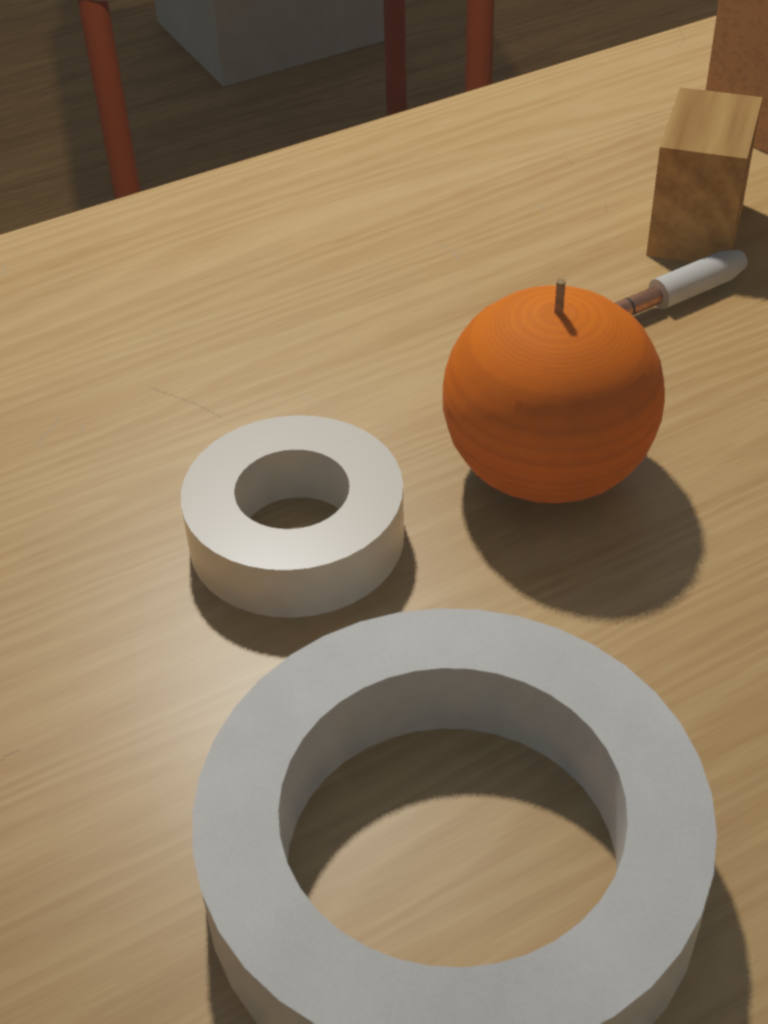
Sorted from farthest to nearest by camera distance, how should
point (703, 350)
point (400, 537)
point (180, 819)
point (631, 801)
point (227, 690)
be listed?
point (703, 350) → point (400, 537) → point (227, 690) → point (180, 819) → point (631, 801)

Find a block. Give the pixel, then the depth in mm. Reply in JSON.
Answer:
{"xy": [702, 174], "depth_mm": 461}

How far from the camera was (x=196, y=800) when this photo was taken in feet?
0.999

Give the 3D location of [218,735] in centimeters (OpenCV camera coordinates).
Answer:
(-3.8, 5.1, 31.7)

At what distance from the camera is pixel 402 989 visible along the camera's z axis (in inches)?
10.71

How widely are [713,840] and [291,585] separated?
128 mm

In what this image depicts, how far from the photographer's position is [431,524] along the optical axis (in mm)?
397

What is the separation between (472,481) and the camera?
1.342 ft

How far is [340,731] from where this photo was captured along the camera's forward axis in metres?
0.330

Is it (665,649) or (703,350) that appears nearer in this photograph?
(665,649)

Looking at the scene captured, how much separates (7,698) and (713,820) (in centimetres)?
17.9

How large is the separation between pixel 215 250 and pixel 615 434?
0.194 m

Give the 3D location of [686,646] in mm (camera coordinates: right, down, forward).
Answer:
(79, 35, 362)

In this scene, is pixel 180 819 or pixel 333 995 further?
pixel 180 819

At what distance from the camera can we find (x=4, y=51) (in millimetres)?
2156

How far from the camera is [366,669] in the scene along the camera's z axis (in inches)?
12.96

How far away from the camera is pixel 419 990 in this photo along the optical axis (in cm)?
27.2

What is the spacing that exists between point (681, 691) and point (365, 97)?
1794 mm
